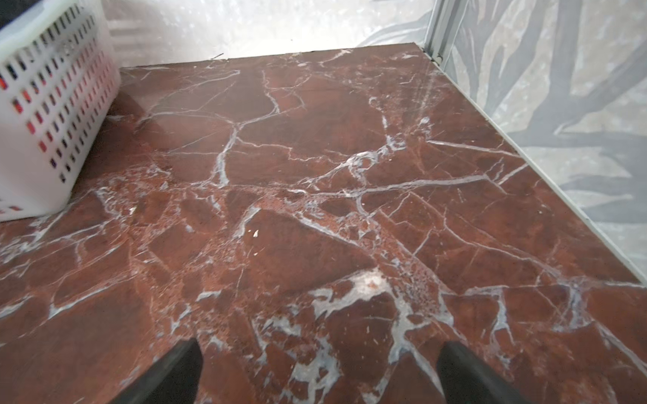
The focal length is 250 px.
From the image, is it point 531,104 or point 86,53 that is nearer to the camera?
point 86,53

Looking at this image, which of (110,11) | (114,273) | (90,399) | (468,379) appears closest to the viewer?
(468,379)

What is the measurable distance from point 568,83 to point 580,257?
18.5 cm

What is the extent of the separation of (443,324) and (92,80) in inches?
13.57

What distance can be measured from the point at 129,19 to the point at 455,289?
0.474 metres

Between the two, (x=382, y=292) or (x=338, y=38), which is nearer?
(x=382, y=292)

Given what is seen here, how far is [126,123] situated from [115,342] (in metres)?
0.215

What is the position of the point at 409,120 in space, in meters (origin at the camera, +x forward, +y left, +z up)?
(0.274, -0.091, 0.080)

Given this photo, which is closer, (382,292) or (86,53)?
(382,292)

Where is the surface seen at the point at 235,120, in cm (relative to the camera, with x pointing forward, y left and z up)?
(27.1, 9.4, 8.2)

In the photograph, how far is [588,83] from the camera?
24.9cm

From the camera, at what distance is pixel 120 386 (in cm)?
13.0

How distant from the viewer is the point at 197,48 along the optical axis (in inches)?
14.66

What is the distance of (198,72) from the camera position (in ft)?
1.078

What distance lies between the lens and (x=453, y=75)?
16.66 inches

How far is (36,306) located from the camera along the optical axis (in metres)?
0.154

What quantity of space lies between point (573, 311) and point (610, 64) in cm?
21.6

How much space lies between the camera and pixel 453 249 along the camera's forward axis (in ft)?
0.601

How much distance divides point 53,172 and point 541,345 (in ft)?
1.100

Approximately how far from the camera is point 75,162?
0.206 m

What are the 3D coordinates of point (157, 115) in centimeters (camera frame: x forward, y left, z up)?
(27.4, 18.1, 8.8)

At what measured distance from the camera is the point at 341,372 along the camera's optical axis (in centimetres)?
13.7

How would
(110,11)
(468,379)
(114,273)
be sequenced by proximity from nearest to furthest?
(468,379)
(114,273)
(110,11)
